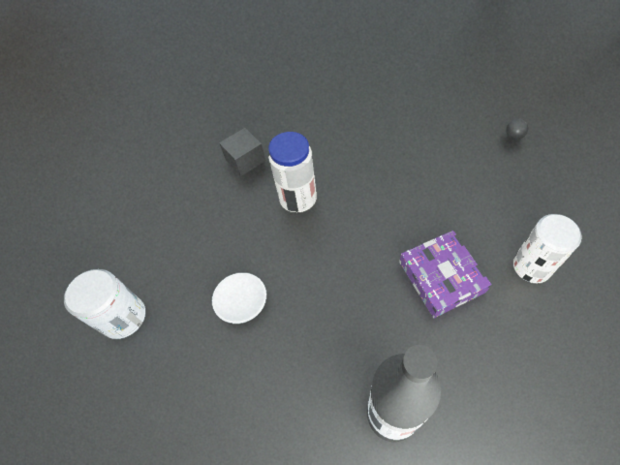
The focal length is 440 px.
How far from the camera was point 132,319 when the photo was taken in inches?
28.25

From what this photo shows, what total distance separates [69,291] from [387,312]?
1.559ft

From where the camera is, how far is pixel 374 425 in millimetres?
588

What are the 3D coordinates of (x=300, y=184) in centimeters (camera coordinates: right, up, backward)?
(-1.4, 8.2, -76.0)

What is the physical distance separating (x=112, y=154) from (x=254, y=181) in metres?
0.304

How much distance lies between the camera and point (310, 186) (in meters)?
0.784

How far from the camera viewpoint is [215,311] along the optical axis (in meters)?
0.727

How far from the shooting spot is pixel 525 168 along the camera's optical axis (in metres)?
0.847

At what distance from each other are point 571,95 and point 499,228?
1.336 ft

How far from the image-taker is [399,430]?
0.510 m

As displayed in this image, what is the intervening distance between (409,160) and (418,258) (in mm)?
241

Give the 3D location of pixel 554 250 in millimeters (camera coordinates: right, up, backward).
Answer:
(362, -27, -626)

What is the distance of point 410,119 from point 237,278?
49.5 centimetres

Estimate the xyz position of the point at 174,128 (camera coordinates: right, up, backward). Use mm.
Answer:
(-284, 221, -970)

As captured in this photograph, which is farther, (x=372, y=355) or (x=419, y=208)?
(x=419, y=208)

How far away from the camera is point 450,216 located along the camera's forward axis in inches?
31.69

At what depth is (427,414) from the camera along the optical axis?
0.461m

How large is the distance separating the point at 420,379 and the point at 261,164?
61.8 centimetres

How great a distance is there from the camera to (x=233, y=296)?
75.6cm
